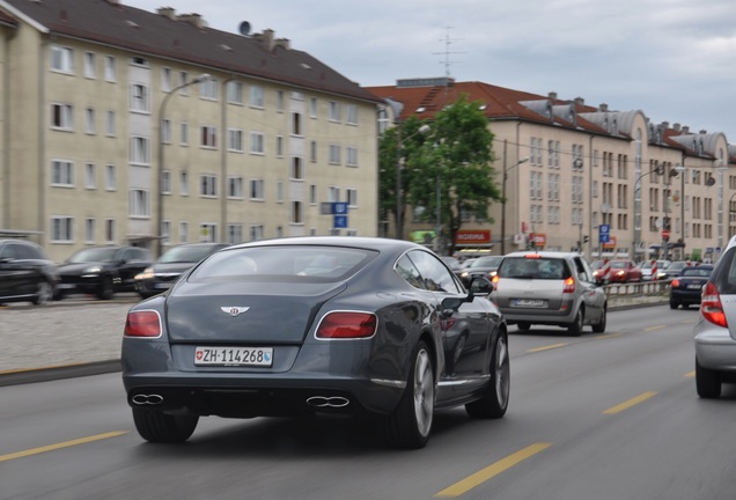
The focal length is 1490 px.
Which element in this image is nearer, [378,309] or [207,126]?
[378,309]

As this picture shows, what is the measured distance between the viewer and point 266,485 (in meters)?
7.95

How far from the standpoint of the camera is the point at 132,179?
238ft

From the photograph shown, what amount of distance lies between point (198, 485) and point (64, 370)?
29.8 feet

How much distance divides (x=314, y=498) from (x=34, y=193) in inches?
2354

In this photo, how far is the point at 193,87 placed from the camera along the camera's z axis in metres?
77.9

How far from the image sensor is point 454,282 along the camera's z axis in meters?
11.5

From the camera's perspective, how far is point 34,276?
34.3 m

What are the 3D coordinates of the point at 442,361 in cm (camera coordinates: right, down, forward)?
(51, 77, 1023)

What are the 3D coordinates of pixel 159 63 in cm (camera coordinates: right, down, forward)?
(-1053, -942, 7519)

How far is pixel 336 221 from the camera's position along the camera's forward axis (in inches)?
1827

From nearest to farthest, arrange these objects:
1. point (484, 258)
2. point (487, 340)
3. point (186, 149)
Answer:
1. point (487, 340)
2. point (484, 258)
3. point (186, 149)

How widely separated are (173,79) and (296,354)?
68.8 m

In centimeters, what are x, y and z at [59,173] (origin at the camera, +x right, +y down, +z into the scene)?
(-1395, -348, 6744)

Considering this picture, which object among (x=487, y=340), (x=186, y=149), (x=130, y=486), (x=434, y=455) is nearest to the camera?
(x=130, y=486)

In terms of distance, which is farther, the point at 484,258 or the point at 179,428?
the point at 484,258

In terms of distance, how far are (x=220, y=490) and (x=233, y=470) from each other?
0.79 meters

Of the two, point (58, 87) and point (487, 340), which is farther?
point (58, 87)

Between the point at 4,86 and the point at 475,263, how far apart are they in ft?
72.6

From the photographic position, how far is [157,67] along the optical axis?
7506 centimetres

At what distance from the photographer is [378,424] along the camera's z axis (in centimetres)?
941

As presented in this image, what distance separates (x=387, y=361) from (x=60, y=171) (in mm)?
60278

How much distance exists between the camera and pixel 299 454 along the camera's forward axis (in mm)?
9344
